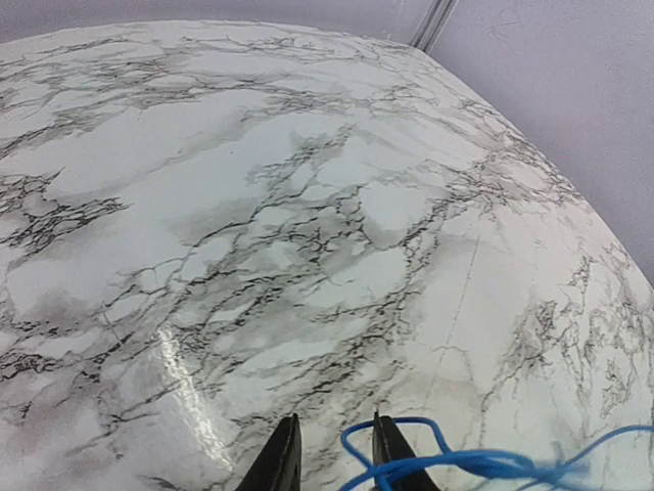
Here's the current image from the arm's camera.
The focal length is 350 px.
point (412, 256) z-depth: 21.0 cm
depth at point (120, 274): 13.8 cm
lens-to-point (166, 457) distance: 10.2 cm
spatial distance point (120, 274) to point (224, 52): 27.6 cm
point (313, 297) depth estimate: 16.9 cm
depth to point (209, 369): 13.0 cm
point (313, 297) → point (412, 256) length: 7.5 cm
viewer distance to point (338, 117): 28.7 cm
